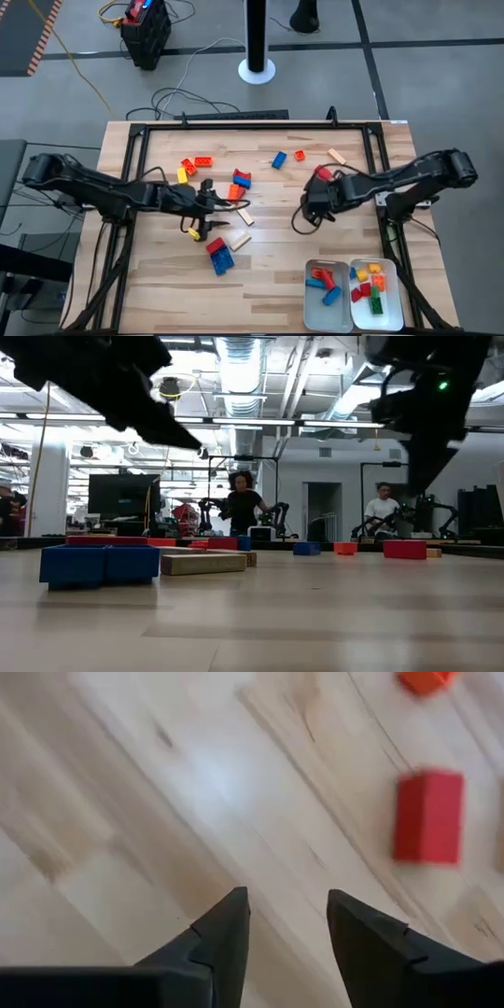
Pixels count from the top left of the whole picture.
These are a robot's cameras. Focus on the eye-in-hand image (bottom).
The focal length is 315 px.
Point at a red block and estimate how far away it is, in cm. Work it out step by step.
Pixel: (427, 815)
Opposite edges: (426, 863), (431, 768)
Size in pixels = √((431 - 426)² + (863 - 768)²) = 95 px
Actual size ≈ 5.9 cm
Distance = focal length · actual size / size in pixels = 315 · 5.9 / 95 = 19.6 cm
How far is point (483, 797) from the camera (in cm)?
23.8
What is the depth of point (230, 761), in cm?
19.9
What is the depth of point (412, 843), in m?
0.204
